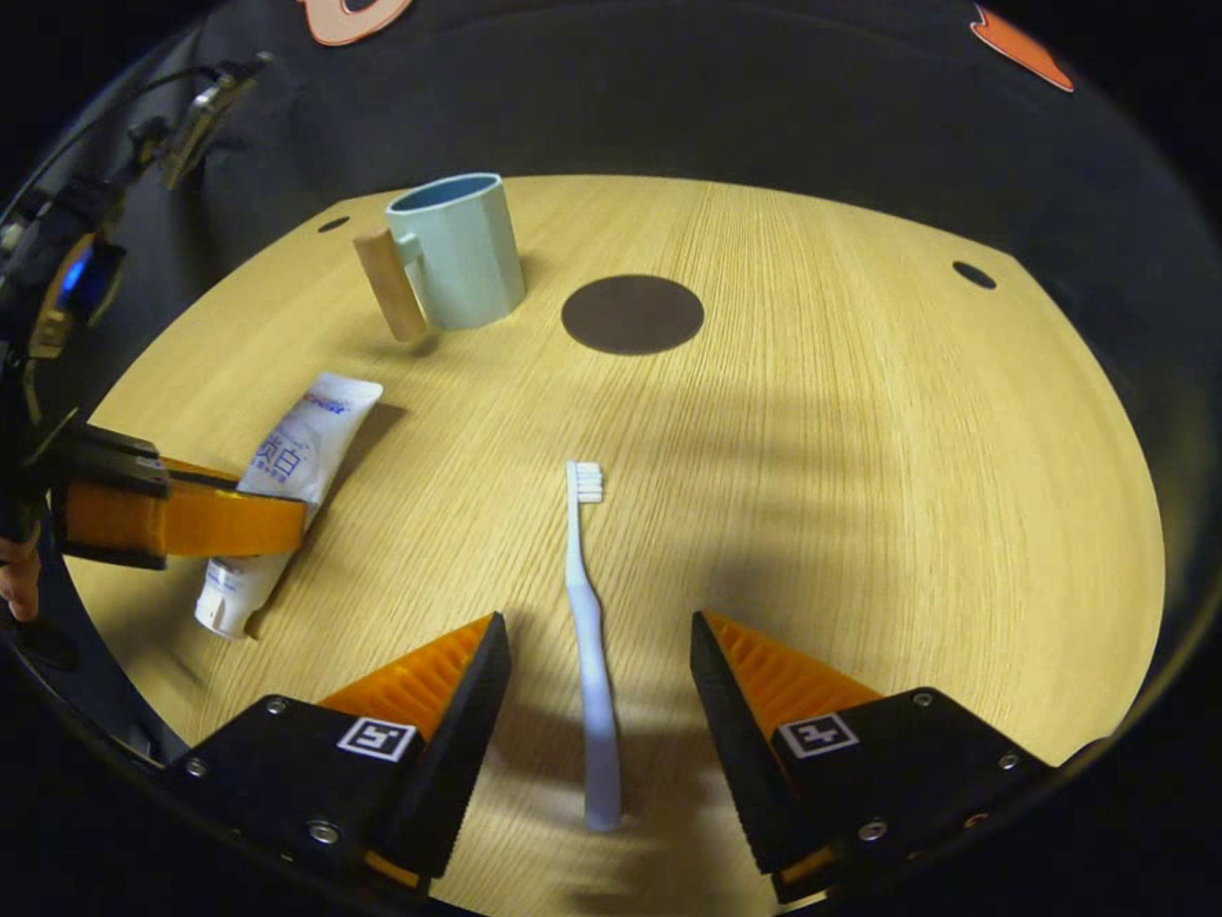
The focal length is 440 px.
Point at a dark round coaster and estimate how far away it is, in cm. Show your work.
Position in the image: (635, 315)
Endpoints: (562, 315), (703, 315)
Size in the image = 703 - 562 = 141 px
True size ~ 8.7 cm
Depth = focal length * true size / size in the image = 440 * 8.7 / 141 = 27.1 cm
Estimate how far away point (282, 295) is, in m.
0.346
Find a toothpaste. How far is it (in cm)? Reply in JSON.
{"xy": [292, 471], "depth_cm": 16.9}
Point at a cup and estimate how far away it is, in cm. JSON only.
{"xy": [439, 265], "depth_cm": 22.2}
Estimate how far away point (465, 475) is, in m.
0.194
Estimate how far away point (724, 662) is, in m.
0.104
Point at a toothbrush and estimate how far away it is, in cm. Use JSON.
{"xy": [580, 471], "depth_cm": 18.8}
